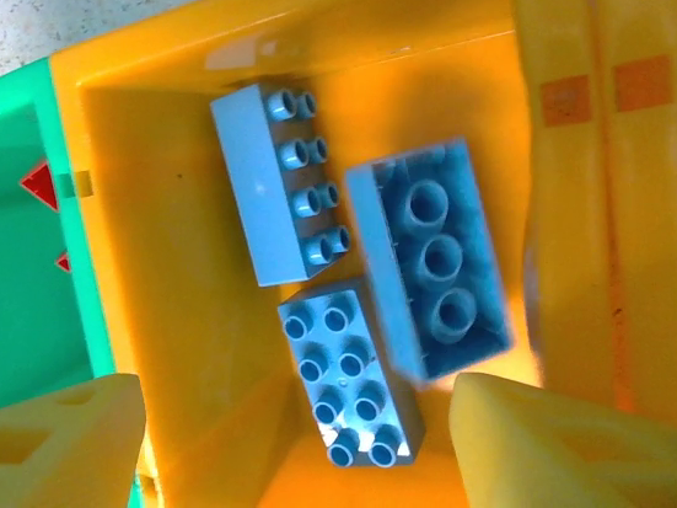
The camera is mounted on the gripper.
Prompt: Along the approach axis, how far is the blue lego near column 272, row 148 ahead of the jaws (m)?
Response: 0.075 m

Prompt: What lateral and vertical jog brings the TCP onto the line toward the blue lego near column 272, row 148 (m)?
Response: left by 0.007 m; up by 0.026 m

